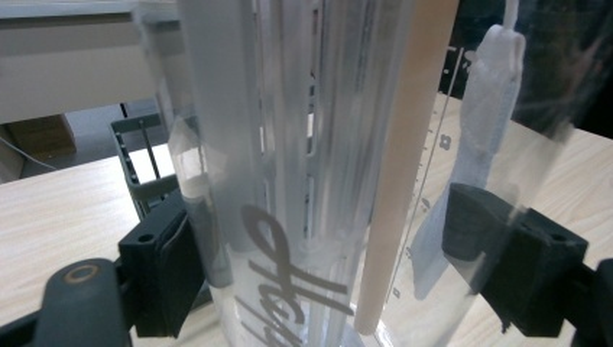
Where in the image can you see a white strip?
(485, 114)

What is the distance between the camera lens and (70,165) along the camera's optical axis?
154.5cm

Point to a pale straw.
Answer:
[401, 166]

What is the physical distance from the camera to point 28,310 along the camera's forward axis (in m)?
0.210

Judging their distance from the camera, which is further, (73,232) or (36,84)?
(36,84)

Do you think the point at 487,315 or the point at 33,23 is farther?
the point at 33,23

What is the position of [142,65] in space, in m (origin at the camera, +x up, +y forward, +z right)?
(0.490, 1.415, -0.745)

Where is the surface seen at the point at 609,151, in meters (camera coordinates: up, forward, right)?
(0.030, 0.408, 0.396)

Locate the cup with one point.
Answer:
(311, 174)

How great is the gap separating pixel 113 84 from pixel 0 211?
1316mm

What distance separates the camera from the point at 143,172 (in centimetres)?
35.0

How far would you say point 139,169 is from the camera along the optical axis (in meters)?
0.356

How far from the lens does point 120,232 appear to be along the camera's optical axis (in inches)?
10.72

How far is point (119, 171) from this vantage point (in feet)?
1.156

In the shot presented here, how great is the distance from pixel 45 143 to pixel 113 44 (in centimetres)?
68.2

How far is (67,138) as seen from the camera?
1.608 m

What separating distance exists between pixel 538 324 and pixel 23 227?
0.365 metres

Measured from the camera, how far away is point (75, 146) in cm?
167.8

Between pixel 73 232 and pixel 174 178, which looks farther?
pixel 73 232

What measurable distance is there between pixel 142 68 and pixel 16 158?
729 millimetres
